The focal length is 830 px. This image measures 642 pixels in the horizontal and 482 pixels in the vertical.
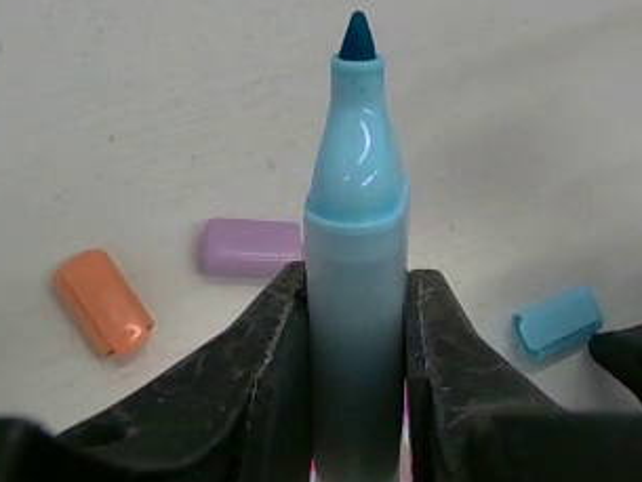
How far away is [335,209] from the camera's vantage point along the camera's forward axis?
0.365ft

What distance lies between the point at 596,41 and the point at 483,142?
0.10 m

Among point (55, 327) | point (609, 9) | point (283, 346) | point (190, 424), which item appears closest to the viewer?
point (190, 424)

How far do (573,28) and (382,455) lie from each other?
36.1cm

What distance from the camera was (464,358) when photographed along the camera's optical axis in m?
0.10

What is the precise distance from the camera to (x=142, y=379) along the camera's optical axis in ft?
1.10

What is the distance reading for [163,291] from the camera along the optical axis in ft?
1.15

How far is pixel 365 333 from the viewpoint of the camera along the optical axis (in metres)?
0.12

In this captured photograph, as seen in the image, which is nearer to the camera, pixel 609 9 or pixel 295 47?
pixel 295 47

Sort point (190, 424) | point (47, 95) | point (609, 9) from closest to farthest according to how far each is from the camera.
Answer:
point (190, 424) < point (47, 95) < point (609, 9)

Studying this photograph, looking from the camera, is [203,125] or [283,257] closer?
[283,257]

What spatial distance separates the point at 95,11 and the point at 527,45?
21.6cm

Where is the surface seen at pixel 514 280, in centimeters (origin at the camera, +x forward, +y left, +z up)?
(38.5, -9.1, -1.9)

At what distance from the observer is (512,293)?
1.257 feet

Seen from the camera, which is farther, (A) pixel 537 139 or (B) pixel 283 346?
(A) pixel 537 139

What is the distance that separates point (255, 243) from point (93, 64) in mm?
112

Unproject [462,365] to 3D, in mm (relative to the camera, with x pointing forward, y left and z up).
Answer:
(97, -17, -14)

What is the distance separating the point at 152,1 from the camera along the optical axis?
1.278 ft

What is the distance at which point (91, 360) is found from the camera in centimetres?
33.9

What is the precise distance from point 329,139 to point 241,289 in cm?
25.1

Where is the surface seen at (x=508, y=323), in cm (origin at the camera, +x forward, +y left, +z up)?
(37.8, -8.7, -3.8)

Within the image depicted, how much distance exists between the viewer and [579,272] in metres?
0.39

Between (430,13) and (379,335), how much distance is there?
329 millimetres
